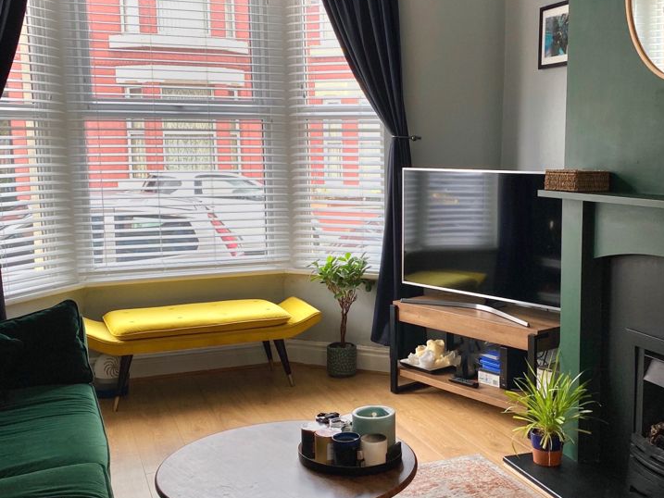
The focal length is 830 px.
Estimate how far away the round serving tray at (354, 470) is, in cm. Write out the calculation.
Opposite edges: (300, 463), (402, 452)
Real span ≈ 29.3 cm
Span in pixels = sqrt((402 - 300)^2 + (463 - 452)^2) = 103 px
Depth = focal length * real span / span in pixels = 830 * 29.3 / 103 = 236.1 cm
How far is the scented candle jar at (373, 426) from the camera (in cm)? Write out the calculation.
Opposite edges: (351, 427), (395, 427)
Real span ≈ 13.2 cm
Span in pixels = 395 - 351 = 44 px
Depth = focal length * real span / span in pixels = 830 * 13.2 / 44 = 249.0 cm
